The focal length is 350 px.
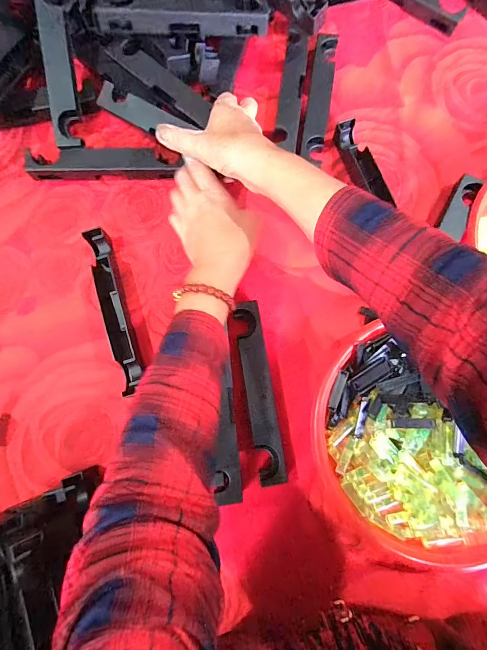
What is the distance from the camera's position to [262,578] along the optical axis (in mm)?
369

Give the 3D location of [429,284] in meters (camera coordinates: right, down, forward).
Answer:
(0.131, -0.029, 0.249)

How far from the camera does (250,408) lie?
378 millimetres

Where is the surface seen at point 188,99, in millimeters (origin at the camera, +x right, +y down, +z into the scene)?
(-67, -273, 428)

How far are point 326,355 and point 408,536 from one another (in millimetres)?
202

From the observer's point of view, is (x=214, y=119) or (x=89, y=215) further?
(x=89, y=215)

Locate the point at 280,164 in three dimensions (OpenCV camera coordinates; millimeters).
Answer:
(33, -143, 314)

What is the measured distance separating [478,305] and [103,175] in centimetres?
44.0

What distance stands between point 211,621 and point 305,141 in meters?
0.476

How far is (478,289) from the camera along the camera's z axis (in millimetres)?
235

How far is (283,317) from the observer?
16.60 inches

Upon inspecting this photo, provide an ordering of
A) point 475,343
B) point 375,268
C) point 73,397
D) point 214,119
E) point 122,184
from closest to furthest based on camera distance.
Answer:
point 475,343
point 375,268
point 214,119
point 73,397
point 122,184

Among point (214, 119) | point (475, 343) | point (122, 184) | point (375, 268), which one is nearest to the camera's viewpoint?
point (475, 343)

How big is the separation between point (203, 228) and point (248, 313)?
103mm

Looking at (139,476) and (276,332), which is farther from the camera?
(276,332)

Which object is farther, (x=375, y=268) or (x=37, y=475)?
(x=37, y=475)

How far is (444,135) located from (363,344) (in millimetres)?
316

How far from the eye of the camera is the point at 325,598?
36.7 cm

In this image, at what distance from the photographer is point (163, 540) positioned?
0.735 feet

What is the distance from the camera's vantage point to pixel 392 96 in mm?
478

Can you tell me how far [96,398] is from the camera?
1.339ft

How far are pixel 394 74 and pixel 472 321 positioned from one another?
427mm

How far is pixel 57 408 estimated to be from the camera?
0.403 meters
